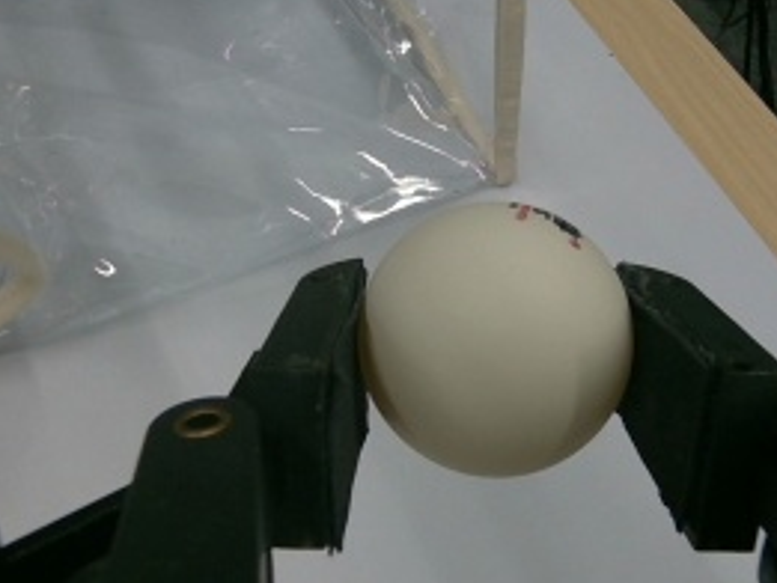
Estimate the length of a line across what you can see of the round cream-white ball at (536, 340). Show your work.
Real span ≈ 3.6 cm
Edges: (361, 340), (632, 340)
Span in the image = 632 - 361 = 271 px
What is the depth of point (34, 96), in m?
0.293
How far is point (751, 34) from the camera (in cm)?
139.5
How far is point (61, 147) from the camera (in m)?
0.284
